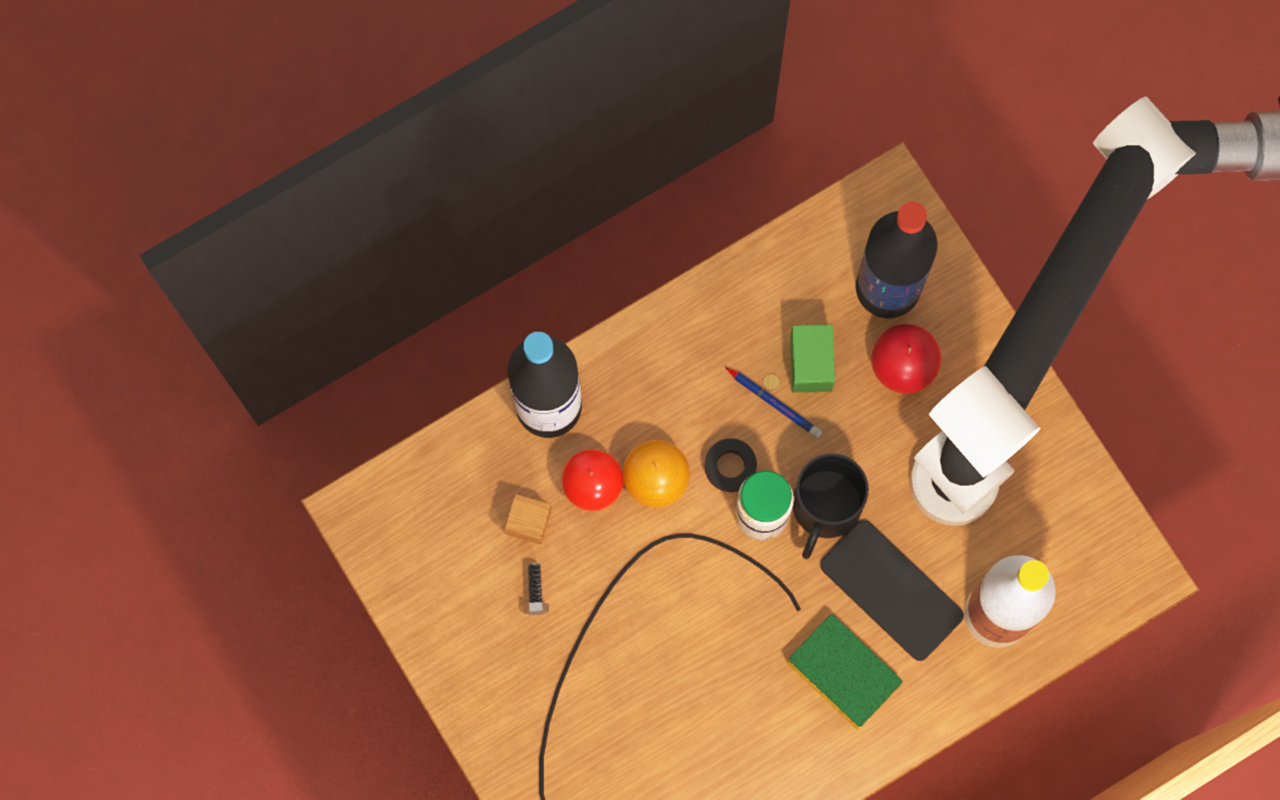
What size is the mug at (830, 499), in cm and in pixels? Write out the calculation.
True span ≈ 9.4 cm
Edge pixels: (821, 455), (838, 536)
Span in the image = sqrt((838 - 821)^2 + (536 - 455)^2) = 83 px
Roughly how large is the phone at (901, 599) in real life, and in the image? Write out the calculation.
True span ≈ 15.9 cm
Edge pixels: (840, 541), (943, 639)
Span in the image = sqrt((943 - 840)^2 + (639 - 541)^2) = 142 px
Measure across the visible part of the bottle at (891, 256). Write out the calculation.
True span ≈ 7.3 cm
Edge pixels: (865, 248), (929, 270)
Span in the image = sqrt((929 - 865)^2 + (270 - 248)^2) = 68 px
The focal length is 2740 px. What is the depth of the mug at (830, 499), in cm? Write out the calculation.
Distance from the camera = focal length * true span / span in the image = 2740 * 9.4 / 83 = 310.3 cm
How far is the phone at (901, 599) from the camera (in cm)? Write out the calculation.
Distance from the camera = focal length * true span / span in the image = 2740 * 15.9 / 142 = 306.8 cm
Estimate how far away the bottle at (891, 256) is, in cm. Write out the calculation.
Distance from the camera = focal length * true span / span in the image = 2740 * 7.3 / 68 = 294.1 cm
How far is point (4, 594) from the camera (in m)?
3.71
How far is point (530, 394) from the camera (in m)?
2.94
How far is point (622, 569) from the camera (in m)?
3.10
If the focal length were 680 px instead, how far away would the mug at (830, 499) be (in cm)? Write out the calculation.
Distance from the camera = focal length * true span / span in the image = 680 * 9.4 / 83 = 77.0 cm
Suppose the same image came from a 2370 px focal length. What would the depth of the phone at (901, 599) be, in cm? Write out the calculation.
Distance from the camera = focal length * true span / span in the image = 2370 * 15.9 / 142 = 265.4 cm
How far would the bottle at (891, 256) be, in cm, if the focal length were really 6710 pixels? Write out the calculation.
Distance from the camera = focal length * true span / span in the image = 6710 * 7.3 / 68 = 720.3 cm
